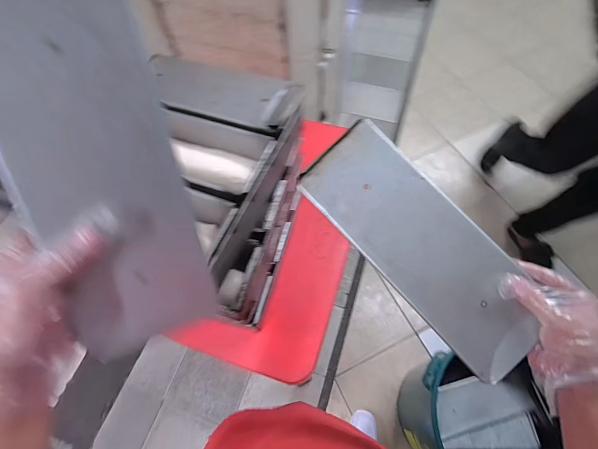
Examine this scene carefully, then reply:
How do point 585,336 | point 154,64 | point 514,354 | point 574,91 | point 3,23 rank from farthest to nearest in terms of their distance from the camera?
point 574,91 > point 154,64 > point 514,354 > point 585,336 > point 3,23

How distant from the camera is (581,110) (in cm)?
111.4

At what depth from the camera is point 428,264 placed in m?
0.377

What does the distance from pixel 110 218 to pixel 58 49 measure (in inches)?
5.06

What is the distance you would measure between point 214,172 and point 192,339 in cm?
39.5

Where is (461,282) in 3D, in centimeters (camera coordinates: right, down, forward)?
(18.9, 6.8, 37.2)

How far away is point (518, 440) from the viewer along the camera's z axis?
909mm

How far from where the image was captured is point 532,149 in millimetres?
1358

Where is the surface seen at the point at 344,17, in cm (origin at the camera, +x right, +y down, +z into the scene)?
(22.2, -101.3, 156.9)

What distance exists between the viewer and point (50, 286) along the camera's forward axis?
0.242m

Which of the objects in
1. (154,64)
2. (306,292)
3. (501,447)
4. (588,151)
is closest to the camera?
(154,64)

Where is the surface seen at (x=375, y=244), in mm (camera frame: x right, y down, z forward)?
(90, 24, 379)

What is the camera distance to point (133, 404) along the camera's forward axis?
1.324 metres

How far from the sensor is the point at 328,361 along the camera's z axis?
1.374 m

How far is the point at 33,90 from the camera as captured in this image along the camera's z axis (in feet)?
0.756

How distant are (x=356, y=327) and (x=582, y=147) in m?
1.105

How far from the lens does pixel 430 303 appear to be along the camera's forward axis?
0.372 meters

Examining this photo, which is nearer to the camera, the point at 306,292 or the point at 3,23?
the point at 3,23

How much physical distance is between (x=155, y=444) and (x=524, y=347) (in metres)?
1.425

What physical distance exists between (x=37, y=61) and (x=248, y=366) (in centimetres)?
66.7

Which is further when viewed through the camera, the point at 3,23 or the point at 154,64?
the point at 154,64

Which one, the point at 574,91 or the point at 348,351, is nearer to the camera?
the point at 348,351

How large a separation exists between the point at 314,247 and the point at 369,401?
32.42 inches
